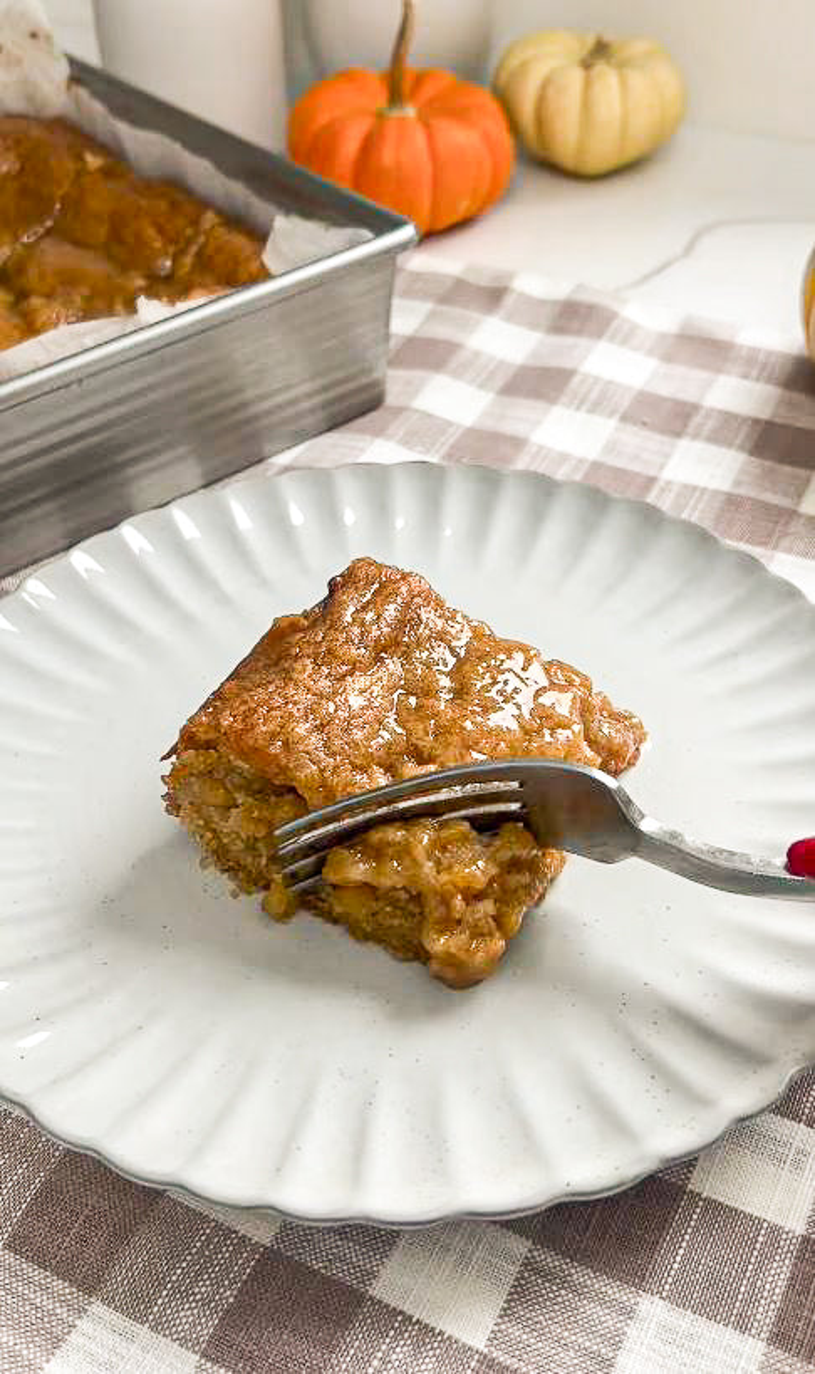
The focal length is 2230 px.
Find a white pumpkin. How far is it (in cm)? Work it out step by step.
Position in the image: (589, 98)
Edge pixels: (495, 88), (683, 109)
Span in pixels = sqrt((683 - 495)^2 + (109 - 88)^2) = 189 px
Physical span ≈ 7.1 cm
Distance from the camera = focal length * physical span / span in pixels = 2230 * 7.1 / 189 = 83.8 cm
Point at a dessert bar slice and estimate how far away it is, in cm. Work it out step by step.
Position in the image: (379, 733)
Edge pixels: (181, 730), (621, 770)
Span in pixels = sqrt((621 - 181)^2 + (770 - 730)^2) = 442 px
Physical span ≈ 9.8 cm
Distance from the camera = focal length * physical span / span in pixels = 2230 * 9.8 / 442 = 49.4 cm
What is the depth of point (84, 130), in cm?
78.7
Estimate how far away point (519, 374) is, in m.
0.72
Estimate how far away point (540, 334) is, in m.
0.74
